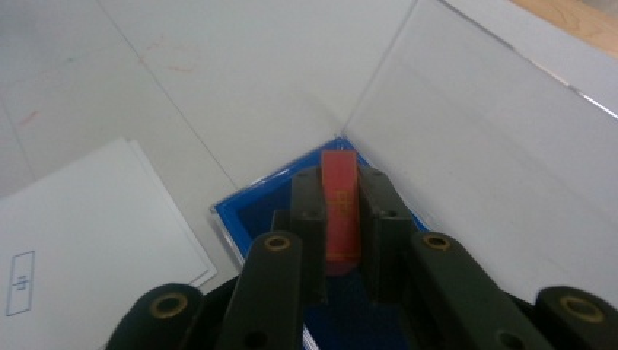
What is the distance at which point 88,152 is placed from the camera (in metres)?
0.196

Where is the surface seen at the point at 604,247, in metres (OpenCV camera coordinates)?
(0.162, 0.040, 0.172)

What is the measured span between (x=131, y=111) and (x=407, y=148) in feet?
0.606

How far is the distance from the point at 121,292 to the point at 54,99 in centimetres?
15.1

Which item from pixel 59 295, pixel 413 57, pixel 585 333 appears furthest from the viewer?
pixel 413 57

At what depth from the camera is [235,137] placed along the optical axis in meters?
0.204

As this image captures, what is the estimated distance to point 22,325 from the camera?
0.478ft

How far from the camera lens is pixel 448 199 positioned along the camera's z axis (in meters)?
0.185

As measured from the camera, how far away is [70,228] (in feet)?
0.558

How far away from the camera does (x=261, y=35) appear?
257mm

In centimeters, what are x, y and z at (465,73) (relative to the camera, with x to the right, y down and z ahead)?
(11.9, -7.6, 23.8)

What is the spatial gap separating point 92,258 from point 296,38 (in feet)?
0.678

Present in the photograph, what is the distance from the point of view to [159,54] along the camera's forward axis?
24.2 cm

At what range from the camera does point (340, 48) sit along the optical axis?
0.251m

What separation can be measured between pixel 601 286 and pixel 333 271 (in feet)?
0.524

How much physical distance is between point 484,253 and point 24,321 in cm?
22.9

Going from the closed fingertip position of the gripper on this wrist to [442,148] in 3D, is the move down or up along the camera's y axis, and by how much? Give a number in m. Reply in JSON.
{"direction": "up", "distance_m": 0.024}

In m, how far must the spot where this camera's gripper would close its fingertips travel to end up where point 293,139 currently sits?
0.098

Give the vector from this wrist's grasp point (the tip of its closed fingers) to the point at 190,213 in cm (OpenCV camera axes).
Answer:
(-7.5, 1.5, 6.4)

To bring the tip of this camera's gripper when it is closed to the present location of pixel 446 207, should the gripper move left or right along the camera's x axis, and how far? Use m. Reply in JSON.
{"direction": "right", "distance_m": 0.071}

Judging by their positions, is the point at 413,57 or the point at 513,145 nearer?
the point at 513,145

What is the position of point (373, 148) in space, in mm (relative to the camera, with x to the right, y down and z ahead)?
(42, -17, 202)

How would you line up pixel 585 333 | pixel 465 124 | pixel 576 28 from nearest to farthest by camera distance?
pixel 585 333 < pixel 465 124 < pixel 576 28

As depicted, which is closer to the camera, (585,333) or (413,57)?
(585,333)

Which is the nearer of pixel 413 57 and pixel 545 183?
pixel 545 183

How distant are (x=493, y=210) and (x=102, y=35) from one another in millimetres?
310

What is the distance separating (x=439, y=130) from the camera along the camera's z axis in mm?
210
